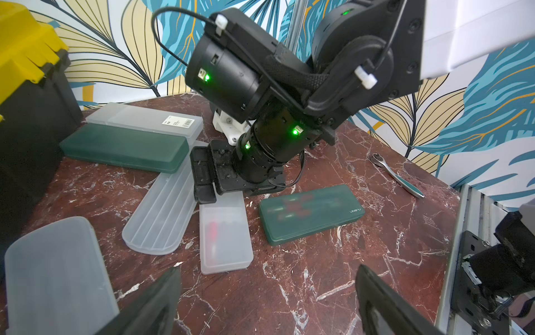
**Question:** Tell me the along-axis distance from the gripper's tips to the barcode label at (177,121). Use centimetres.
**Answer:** 33.0 cm.

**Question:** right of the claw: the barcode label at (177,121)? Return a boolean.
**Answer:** False

